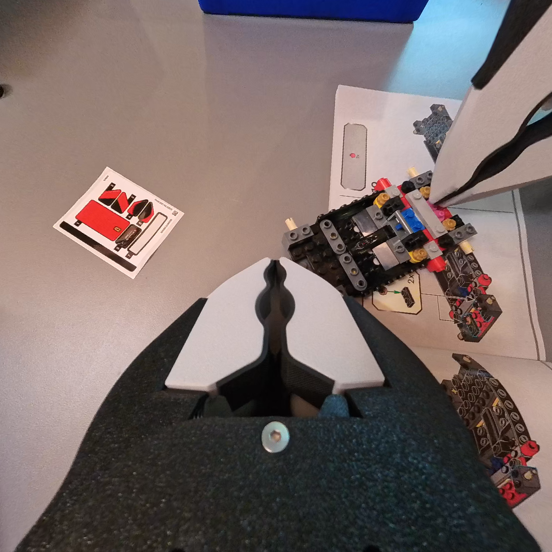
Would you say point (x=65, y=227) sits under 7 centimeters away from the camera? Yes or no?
no

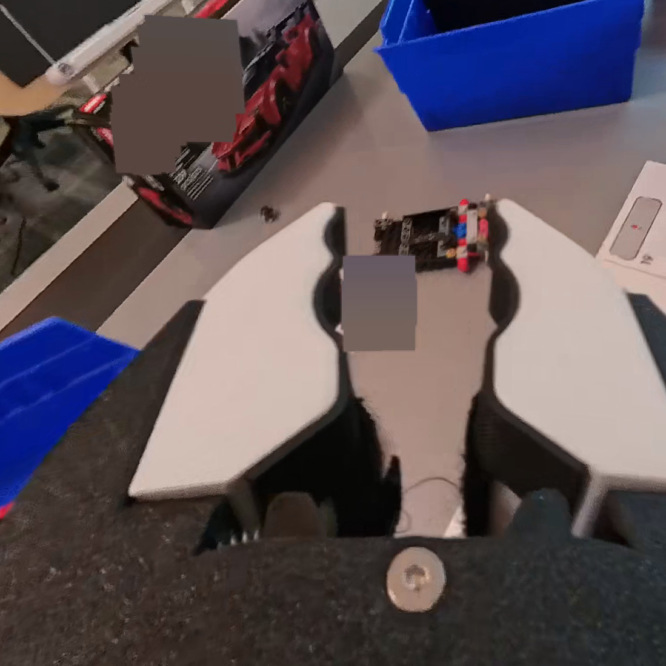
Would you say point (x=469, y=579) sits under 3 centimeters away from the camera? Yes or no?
no

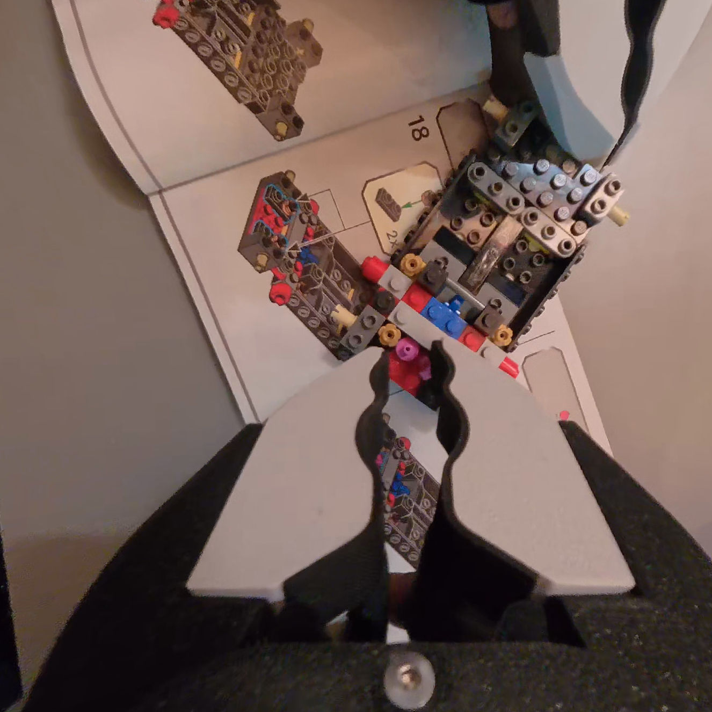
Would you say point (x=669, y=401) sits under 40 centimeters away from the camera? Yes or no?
yes

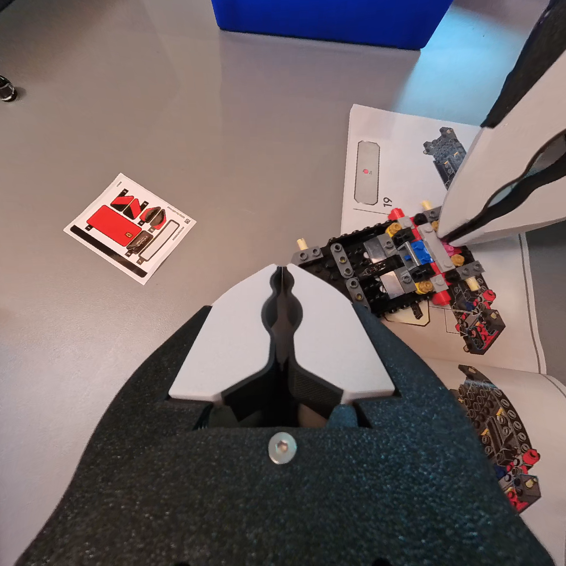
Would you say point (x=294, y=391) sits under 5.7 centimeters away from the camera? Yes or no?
no

